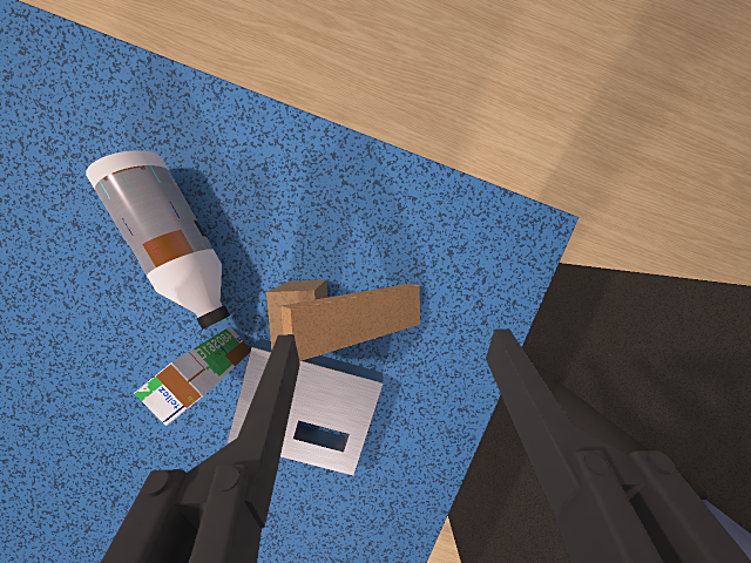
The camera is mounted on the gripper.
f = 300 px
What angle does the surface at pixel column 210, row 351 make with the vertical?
0°.
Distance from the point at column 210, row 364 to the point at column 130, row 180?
0.185 meters.
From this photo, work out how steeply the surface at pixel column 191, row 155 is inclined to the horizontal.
0°.
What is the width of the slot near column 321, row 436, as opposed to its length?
0.024 meters.
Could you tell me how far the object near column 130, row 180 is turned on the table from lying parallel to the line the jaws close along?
65°.
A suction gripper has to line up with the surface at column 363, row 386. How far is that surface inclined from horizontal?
0°.
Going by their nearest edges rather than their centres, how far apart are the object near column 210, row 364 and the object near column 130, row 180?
0.012 meters.
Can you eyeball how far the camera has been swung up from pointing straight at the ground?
8°.
